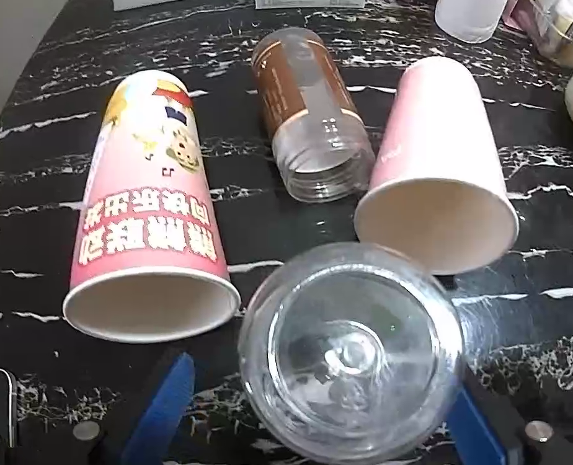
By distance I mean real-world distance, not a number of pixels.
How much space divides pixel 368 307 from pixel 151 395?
0.062m

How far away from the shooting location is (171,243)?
0.523 ft

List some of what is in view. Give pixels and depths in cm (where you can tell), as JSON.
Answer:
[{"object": "clear plastic bottle", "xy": [350, 355]}, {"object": "tall pink printed paper cup", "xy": [147, 209], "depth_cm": 16.6}, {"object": "black marble table", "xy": [569, 284], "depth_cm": 22.5}, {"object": "brown-labelled jar", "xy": [312, 116], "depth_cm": 21.5}]

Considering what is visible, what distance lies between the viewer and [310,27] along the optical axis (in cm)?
35.2

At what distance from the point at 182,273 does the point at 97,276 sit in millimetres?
37

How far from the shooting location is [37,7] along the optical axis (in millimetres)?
527

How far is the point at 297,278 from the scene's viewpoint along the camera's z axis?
96 millimetres

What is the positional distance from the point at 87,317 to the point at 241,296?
0.308 feet

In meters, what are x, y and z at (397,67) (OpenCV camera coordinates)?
(0.101, -0.155, 0.322)

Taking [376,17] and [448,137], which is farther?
[376,17]

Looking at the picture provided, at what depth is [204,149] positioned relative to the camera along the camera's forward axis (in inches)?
11.09

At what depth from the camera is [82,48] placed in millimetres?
360

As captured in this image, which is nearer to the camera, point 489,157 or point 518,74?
point 489,157

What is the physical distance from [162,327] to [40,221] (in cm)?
14.9

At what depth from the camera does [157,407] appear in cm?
8.9

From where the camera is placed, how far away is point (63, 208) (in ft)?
0.865

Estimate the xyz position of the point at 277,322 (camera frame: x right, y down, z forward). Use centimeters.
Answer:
(-0.2, 2.2, 9.2)

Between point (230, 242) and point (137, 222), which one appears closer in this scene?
point (137, 222)
